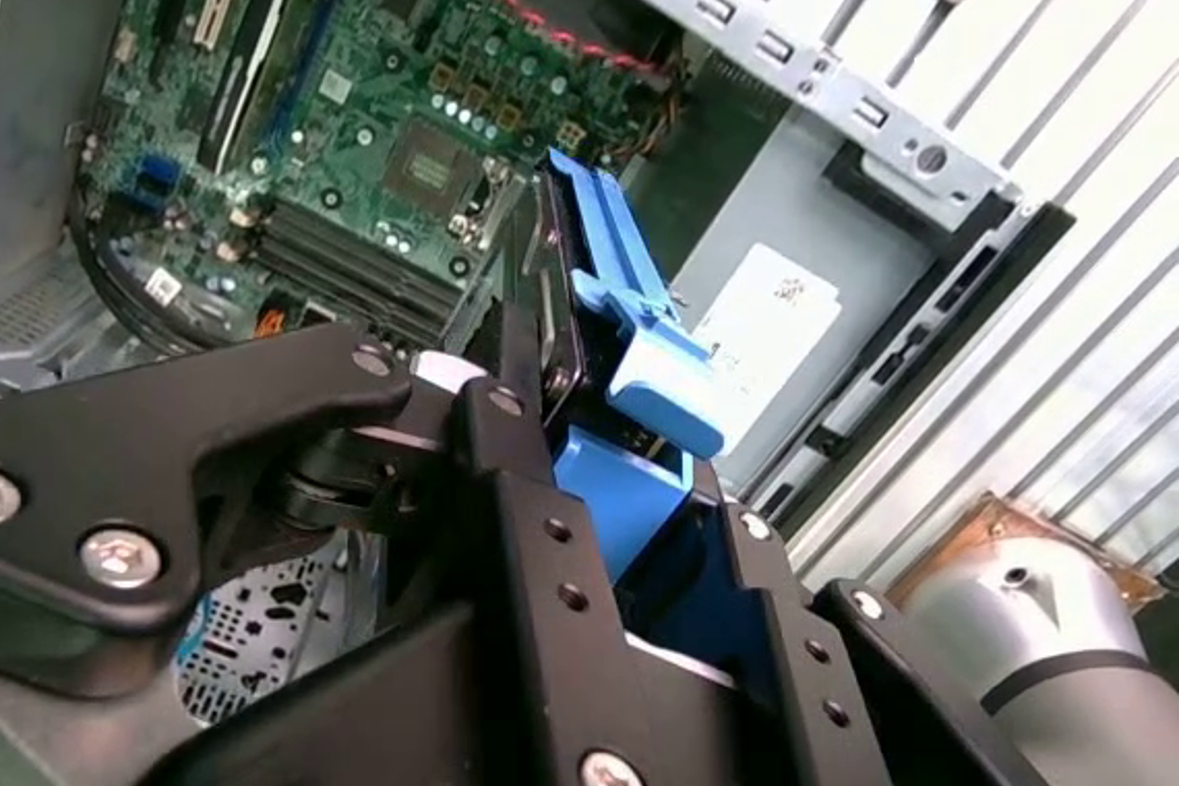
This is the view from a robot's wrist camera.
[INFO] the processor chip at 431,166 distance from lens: 16 inches
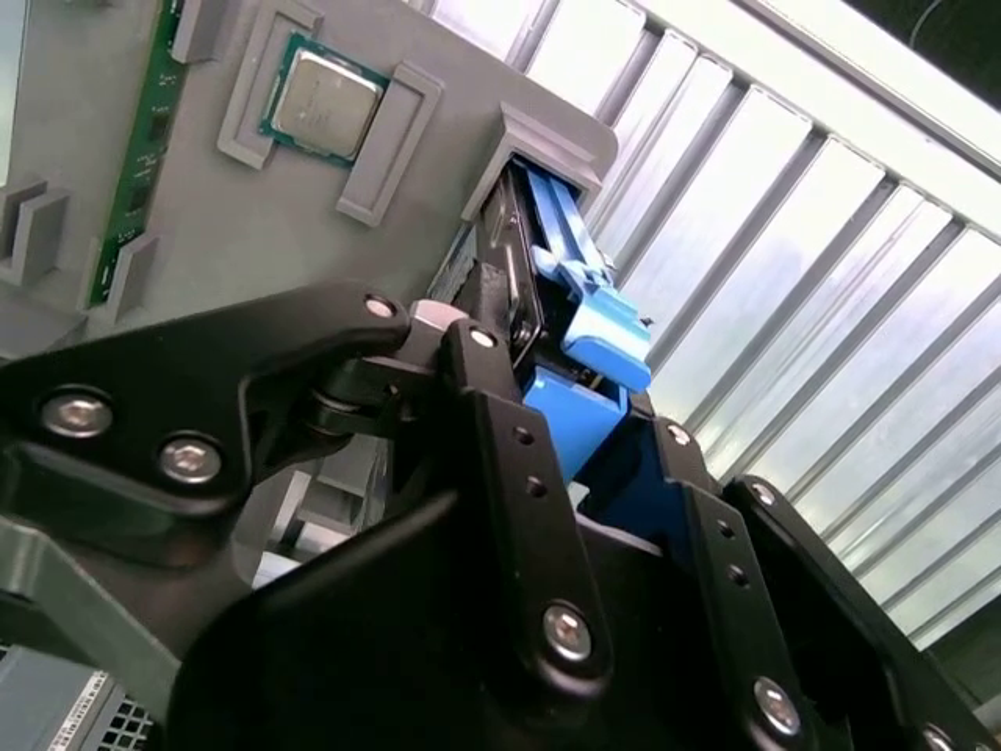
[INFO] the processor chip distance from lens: 9 inches
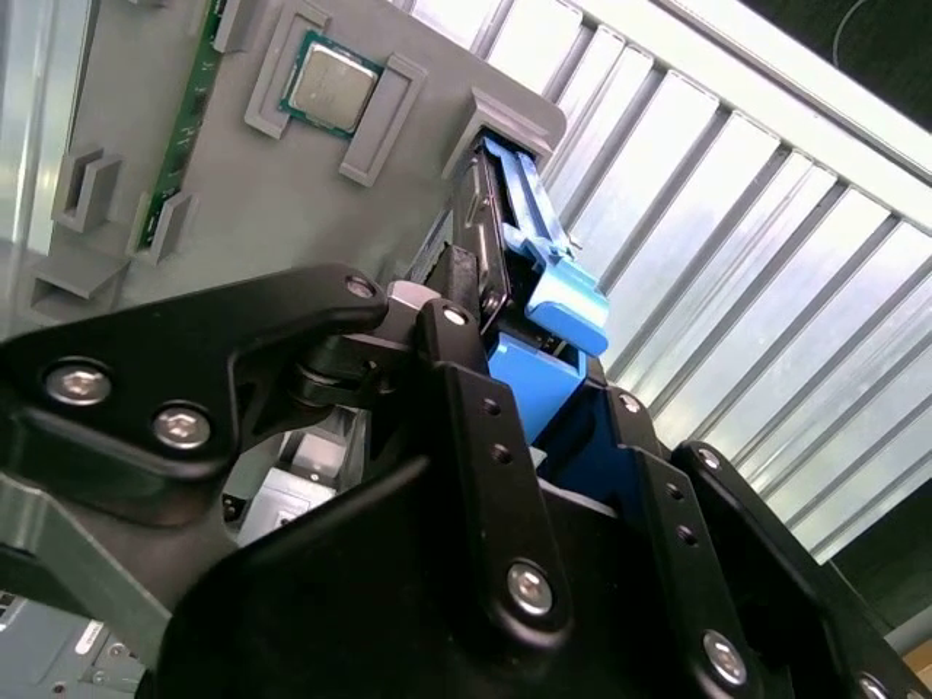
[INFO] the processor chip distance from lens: 10 inches
